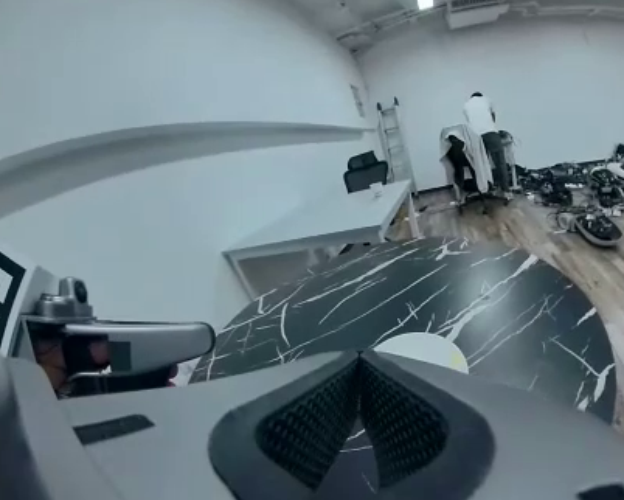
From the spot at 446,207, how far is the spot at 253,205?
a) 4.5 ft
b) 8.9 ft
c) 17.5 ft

b

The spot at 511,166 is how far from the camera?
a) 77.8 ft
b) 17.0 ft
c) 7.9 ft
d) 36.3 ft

c

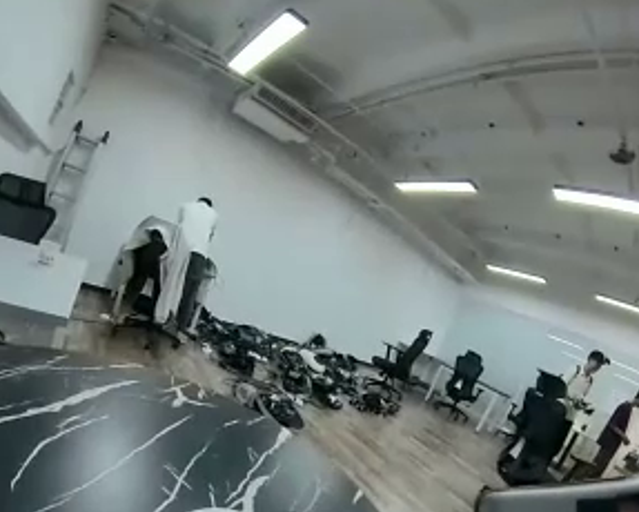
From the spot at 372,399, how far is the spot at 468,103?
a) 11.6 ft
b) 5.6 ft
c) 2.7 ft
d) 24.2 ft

a

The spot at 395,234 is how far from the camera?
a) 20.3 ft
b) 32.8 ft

a

